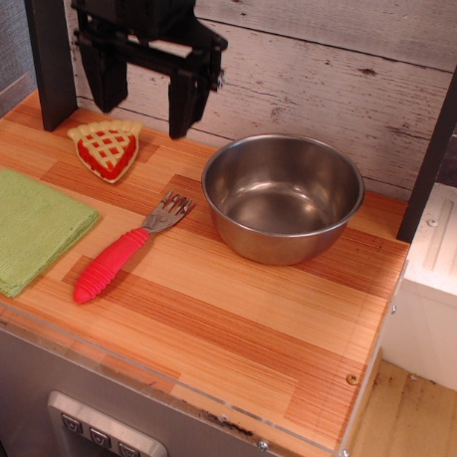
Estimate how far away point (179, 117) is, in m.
0.365
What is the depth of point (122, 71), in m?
0.400
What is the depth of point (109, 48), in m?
0.371
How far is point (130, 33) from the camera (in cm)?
34.3
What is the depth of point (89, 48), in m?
0.367
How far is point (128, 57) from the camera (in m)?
0.367
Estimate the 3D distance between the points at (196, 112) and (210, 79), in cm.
4.1
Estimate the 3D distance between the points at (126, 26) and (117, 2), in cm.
1.4
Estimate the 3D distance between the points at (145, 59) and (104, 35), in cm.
3.4
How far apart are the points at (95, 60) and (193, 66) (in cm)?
6.6
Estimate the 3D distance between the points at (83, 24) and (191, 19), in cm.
6.9
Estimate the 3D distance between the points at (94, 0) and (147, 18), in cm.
5.5
